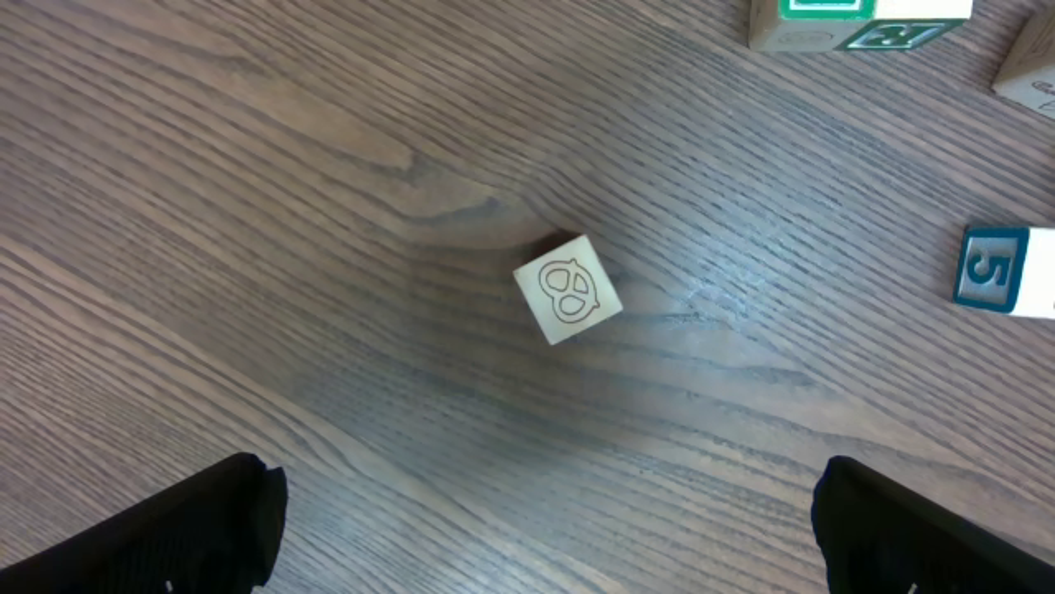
What gripper opening do I need for the pale football-picture cube at pixel (566, 286) (cm)? Number only. -> 2.9
How far back from the lens is the pale football-picture cube at pixel (566, 286) (cm)? Number only. -> 19.0
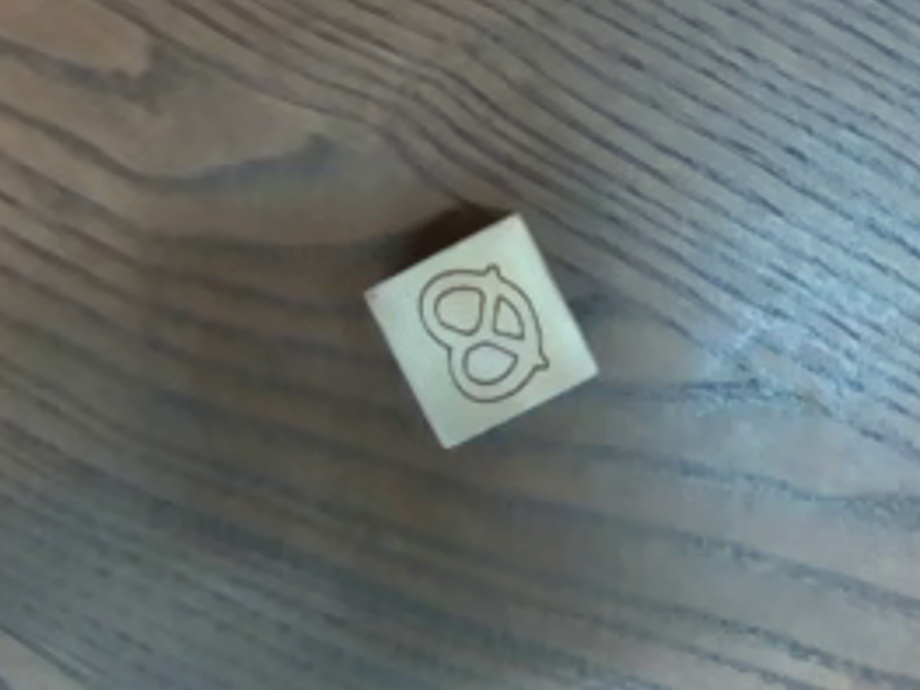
How far back from the lens is the pale football-picture cube at pixel (477, 323) (cm)? Number only. -> 19.0
